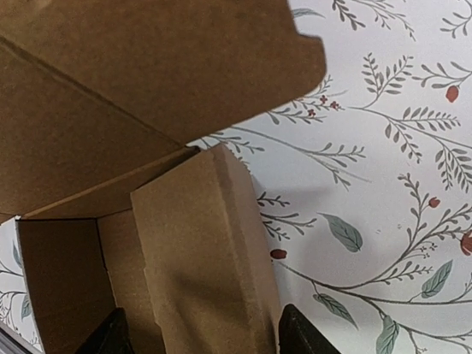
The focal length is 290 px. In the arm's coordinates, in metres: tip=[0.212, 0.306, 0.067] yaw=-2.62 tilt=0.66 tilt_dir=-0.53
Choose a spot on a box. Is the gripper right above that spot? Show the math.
Box: pixel (191, 280)
Where the gripper would land: (204, 319)
Gap right in the image ≈ -0.005 m
Gap up in the image ≈ 0.016 m
Image right, in the arm's axes = (cos(yaw), sin(yaw)) = (cos(-2.62), sin(-2.62)) = (-0.867, -0.498)
Image up, in the arm's axes = (-sin(yaw), cos(yaw)) = (0.498, -0.867)
Move = gap right × image right + gap up × image up = -0.005 × (-0.867, -0.498) + 0.016 × (0.498, -0.867) = (0.012, -0.011) m
Target = tip + move = (0.212, 0.306) + (0.012, -0.011) = (0.224, 0.295) m
Distance to move = √(0.012² + (-0.011)²) = 0.016 m
Lined up (within 0.02 m)? 0.016 < 0.02, so yes
